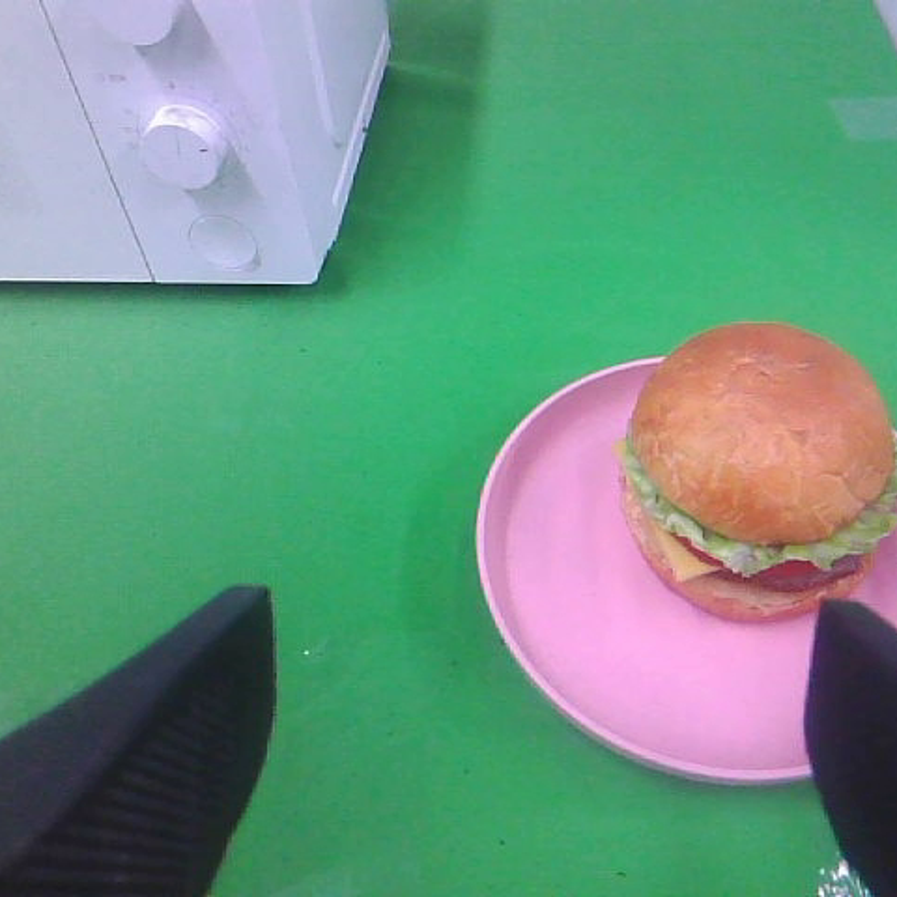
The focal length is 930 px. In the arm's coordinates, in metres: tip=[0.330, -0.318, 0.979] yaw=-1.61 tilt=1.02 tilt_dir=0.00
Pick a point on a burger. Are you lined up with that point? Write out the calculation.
Burger: pixel (761, 468)
Going straight down, the gripper lands: below the image
Error right in the image ≈ 0.067 m
Error up in the image ≈ 0.133 m
Image right, in the arm's axes = (cos(yaw), sin(yaw)) = (cos(-1.61), sin(-1.61)) = (-0.039, -0.999)
Image up, in the arm's axes = (-sin(yaw), cos(yaw)) = (0.999, -0.039)
Move = error right × image right + error up × image up = 0.067 × (-0.039, -0.999) + 0.133 × (0.999, -0.039) = (0.130, -0.072) m
Target = tip + move = (0.330, -0.318) + (0.130, -0.072) = (0.460, -0.390) m
Length of the move = √(0.130² + (-0.072)²) = 0.149 m
Lined up (within 0.02 m)? 0.149 ≥ 0.02, so no
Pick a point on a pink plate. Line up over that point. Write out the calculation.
Pink plate: pixel (569, 559)
Going straight down, the gripper lands: below the image
Error right in the image ≈ -0.001 m
Error up in the image ≈ 0.147 m
Image right, in the arm's axes = (cos(yaw), sin(yaw)) = (cos(-1.61), sin(-1.61)) = (-0.039, -0.999)
Image up, in the arm's axes = (-sin(yaw), cos(yaw)) = (0.999, -0.039)
Move = error right × image right + error up × image up = -0.001 × (-0.039, -0.999) + 0.147 × (0.999, -0.039) = (0.147, -0.005) m
Target = tip + move = (0.330, -0.318) + (0.147, -0.005) = (0.477, -0.323) m
Length of the move = √(0.147² + (-0.005)²) = 0.147 m
Lined up before moving (within 0.02 m)? 0.147 ≥ 0.02, so no
